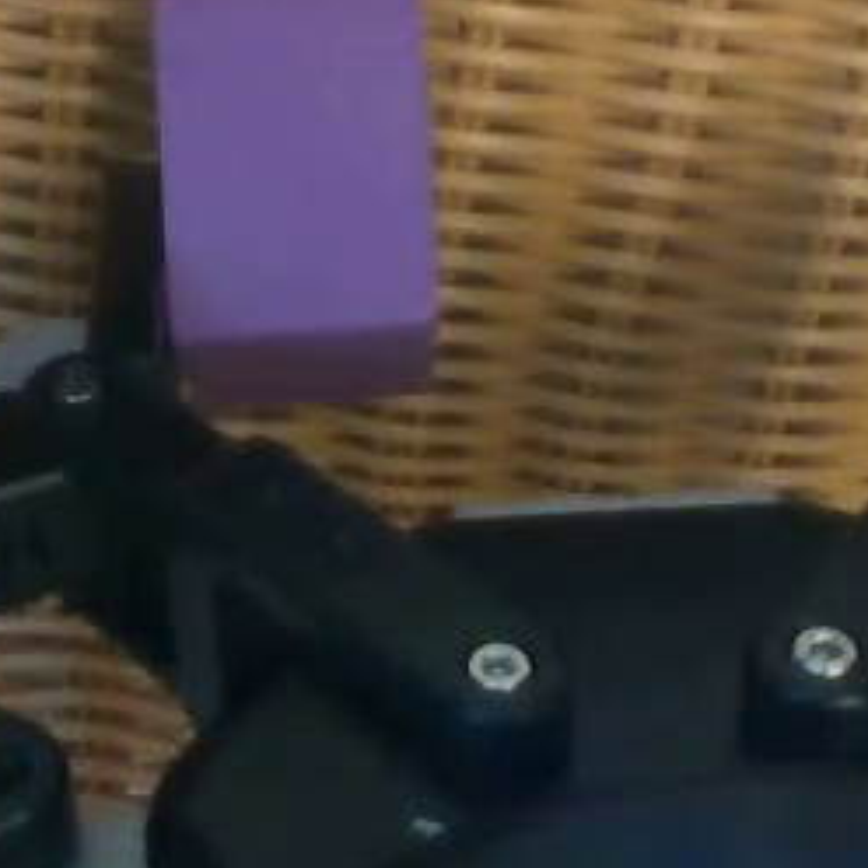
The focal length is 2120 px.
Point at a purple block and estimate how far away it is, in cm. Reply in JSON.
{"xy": [288, 57], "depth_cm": 21.4}
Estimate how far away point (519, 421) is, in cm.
29.4
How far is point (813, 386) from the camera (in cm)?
29.4
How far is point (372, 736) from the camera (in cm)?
14.0
